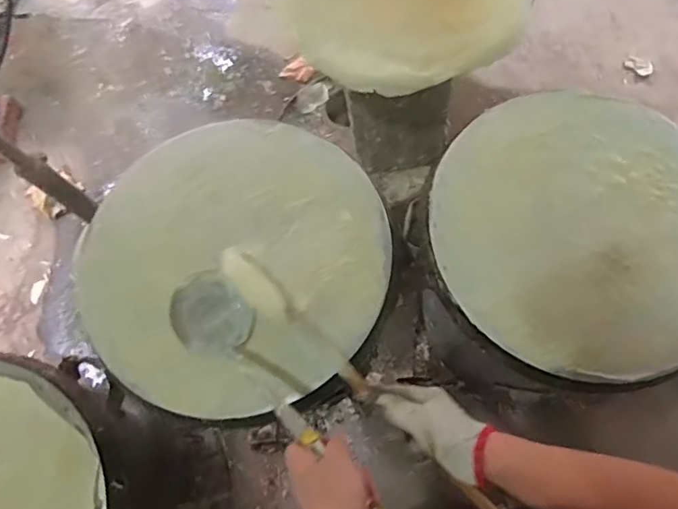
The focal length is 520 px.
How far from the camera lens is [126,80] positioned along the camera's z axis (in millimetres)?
1851

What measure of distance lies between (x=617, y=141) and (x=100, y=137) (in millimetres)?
1603

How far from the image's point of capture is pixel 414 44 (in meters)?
0.770

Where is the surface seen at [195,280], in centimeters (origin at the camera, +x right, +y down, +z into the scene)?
(-16.8, 3.0, 62.4)

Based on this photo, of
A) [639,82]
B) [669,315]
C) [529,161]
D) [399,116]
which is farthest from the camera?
[639,82]

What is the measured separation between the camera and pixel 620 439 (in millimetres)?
1339

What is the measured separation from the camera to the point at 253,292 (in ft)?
2.048

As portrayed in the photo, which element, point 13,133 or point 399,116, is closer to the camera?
point 399,116

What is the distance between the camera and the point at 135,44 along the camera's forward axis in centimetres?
191.7

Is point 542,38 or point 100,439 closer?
point 100,439

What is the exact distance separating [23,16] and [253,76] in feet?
3.022

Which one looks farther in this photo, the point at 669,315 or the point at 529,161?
the point at 529,161

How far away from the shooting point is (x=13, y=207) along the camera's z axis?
1.712 metres

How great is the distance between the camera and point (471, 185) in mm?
685

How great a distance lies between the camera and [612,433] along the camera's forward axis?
1344mm

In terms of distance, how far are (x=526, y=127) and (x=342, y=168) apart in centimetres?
25.6

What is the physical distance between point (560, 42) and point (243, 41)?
1094 mm

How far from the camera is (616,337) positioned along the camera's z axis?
1.996ft

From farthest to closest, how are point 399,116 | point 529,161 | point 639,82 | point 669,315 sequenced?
1. point 639,82
2. point 399,116
3. point 529,161
4. point 669,315

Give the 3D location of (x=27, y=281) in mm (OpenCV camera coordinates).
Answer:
(-932, 79, 1618)

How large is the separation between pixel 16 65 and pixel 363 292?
1.835 metres

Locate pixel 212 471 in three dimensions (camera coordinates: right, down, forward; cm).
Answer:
(-23.4, 40.2, 99.8)

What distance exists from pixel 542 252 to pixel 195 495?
2.285 ft
